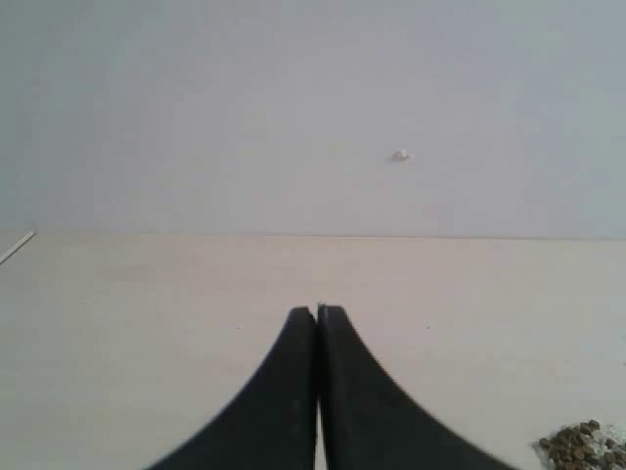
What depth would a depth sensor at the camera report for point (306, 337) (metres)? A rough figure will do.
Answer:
0.10
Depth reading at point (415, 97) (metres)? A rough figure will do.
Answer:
0.61
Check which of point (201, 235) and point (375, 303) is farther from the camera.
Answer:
point (201, 235)
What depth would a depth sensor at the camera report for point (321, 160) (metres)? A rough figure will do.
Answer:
0.64
